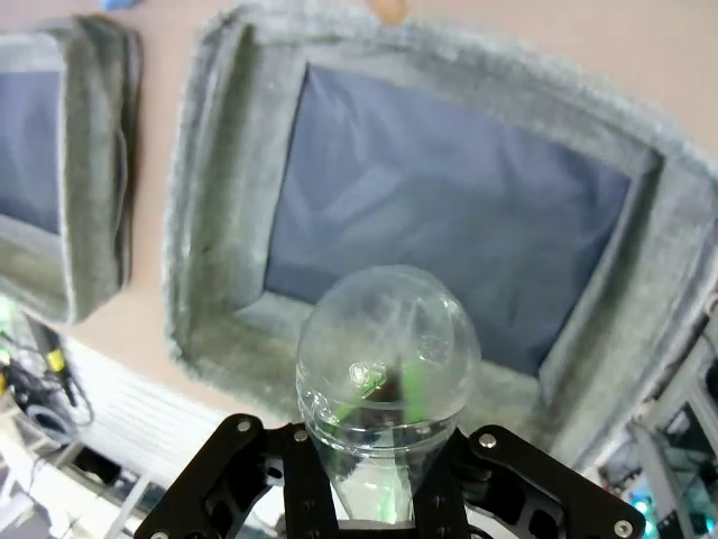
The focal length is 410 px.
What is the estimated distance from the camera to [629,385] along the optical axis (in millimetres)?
198

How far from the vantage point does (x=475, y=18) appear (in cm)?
19.6

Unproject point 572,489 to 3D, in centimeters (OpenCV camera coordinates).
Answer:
(5.2, 5.0, 8.1)

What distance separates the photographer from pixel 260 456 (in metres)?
0.105

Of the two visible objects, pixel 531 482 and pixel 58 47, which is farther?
pixel 58 47

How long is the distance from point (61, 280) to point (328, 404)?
0.344 meters

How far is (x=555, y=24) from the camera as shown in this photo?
7.36 inches

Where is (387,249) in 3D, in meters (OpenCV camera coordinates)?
(0.020, -0.019, 0.263)

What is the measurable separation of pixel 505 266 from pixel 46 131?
0.391 metres

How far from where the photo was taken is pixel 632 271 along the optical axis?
0.670 feet

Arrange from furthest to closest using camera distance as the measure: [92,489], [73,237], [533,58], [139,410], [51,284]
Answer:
[92,489], [139,410], [51,284], [73,237], [533,58]

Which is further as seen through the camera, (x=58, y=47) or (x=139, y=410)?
(x=139, y=410)

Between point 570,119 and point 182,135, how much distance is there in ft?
0.685

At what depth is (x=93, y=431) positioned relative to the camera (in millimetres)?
741

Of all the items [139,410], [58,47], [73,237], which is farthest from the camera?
[139,410]

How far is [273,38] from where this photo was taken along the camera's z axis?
19.1cm

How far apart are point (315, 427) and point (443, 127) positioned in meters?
0.185

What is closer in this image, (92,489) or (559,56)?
(559,56)

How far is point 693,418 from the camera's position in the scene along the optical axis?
1024mm

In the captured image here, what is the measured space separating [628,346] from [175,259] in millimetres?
266

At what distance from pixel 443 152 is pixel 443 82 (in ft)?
0.136

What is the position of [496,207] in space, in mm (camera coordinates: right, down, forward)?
(84, -43, 237)

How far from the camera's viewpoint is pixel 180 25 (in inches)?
8.86
